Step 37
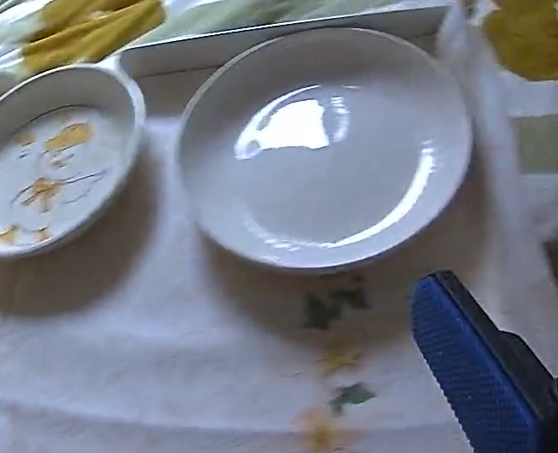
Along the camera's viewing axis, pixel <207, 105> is 348 millimeters out.
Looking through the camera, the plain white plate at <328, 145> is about 349 millimeters away.
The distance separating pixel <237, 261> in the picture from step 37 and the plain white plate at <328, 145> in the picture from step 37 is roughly 99 millimeters.
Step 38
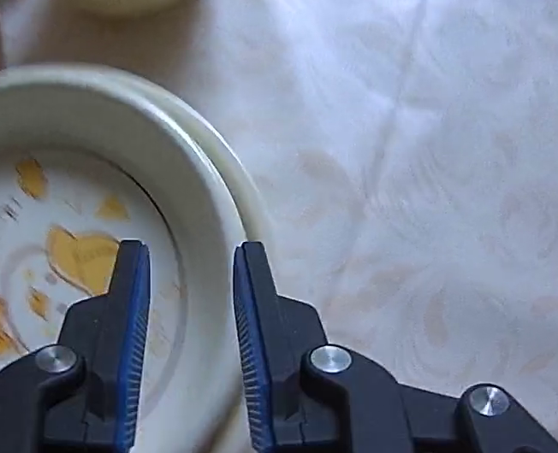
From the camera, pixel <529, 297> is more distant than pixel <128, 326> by 114 millimeters.
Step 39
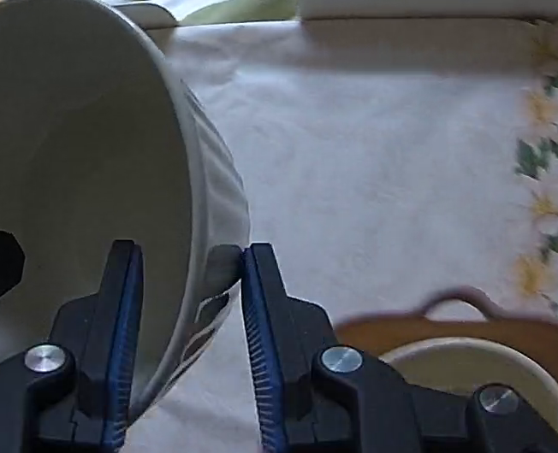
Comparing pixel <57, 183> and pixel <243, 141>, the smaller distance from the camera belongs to pixel <57, 183>.
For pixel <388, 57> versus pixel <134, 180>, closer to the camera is pixel <134, 180>.
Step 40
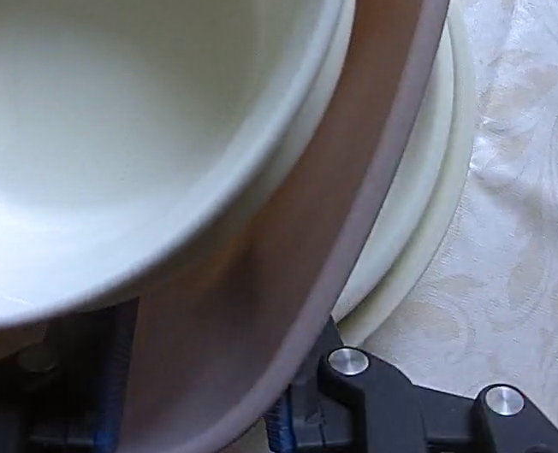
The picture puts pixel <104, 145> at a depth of 102 millimeters.
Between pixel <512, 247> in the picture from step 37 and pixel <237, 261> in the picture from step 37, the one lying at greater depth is pixel <237, 261> in the picture from step 37.
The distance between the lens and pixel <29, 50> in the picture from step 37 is 774 millimeters.
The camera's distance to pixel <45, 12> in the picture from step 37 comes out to 806 millimeters.
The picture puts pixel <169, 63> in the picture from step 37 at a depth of 391 millimeters.
